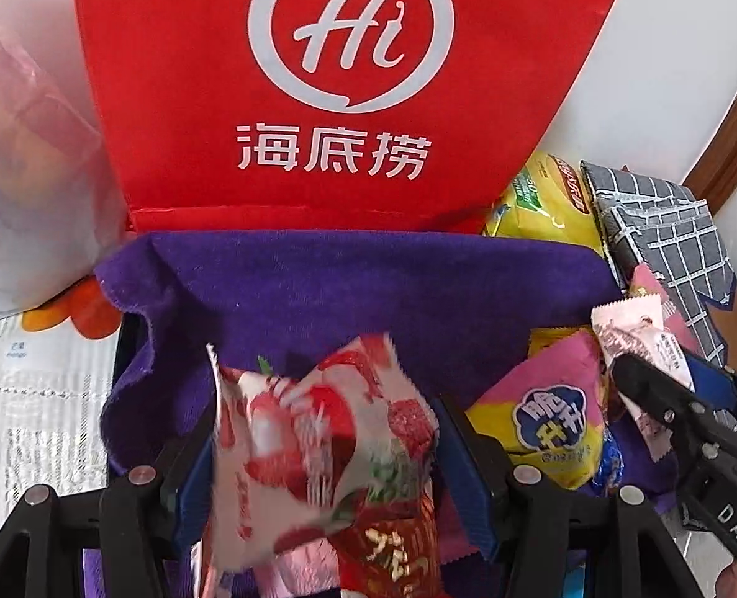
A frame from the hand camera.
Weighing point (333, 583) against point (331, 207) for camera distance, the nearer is point (333, 583).
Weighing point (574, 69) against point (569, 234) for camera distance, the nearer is point (574, 69).
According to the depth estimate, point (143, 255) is 6.9 inches from the camera.
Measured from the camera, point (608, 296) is 10.0 inches away.
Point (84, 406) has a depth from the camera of 6.3 inches.
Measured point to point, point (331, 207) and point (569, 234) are 7.7 inches apart.
